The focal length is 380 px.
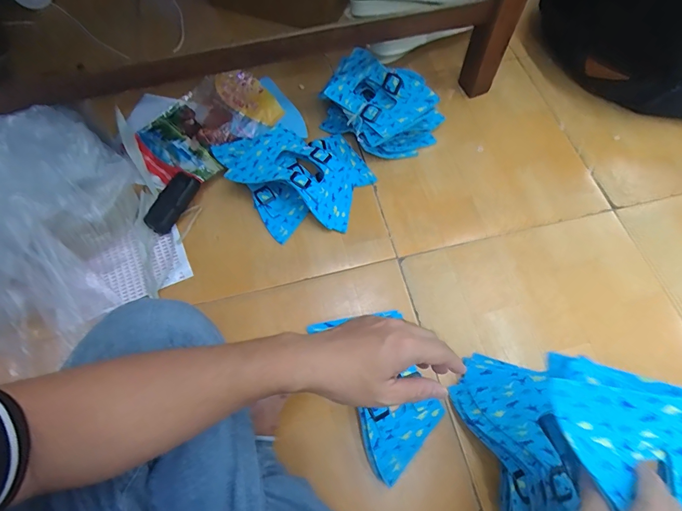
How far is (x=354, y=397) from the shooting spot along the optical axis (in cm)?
29.5

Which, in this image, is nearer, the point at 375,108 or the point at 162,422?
the point at 162,422

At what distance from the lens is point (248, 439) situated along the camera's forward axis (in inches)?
15.82

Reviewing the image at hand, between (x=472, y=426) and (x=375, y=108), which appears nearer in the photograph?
(x=472, y=426)

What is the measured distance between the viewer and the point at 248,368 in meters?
0.29

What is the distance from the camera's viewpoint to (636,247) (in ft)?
2.08

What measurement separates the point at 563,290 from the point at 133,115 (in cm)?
85.0

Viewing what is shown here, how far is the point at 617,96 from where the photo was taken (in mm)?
748

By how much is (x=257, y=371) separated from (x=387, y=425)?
288mm

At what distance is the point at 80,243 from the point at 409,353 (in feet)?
1.84

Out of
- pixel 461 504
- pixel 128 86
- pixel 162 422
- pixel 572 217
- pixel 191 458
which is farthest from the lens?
pixel 572 217

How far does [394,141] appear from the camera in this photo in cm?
69.2

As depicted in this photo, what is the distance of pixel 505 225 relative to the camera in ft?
2.16

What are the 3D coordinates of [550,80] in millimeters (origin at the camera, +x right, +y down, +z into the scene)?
(447, -373, 807)

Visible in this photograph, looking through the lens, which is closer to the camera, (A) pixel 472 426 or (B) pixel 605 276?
(A) pixel 472 426

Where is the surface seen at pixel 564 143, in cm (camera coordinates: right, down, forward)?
(43.0, -21.6, 72.9)

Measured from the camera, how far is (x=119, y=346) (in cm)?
33.3

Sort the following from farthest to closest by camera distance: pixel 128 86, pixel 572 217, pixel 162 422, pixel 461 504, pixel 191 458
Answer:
pixel 572 217
pixel 128 86
pixel 461 504
pixel 191 458
pixel 162 422

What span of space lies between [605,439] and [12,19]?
1259 millimetres

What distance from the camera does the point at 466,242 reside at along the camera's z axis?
0.64 m

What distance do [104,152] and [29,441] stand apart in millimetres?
475

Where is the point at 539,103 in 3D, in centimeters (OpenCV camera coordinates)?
(40.6, -31.1, 77.5)

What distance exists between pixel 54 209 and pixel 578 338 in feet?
2.61
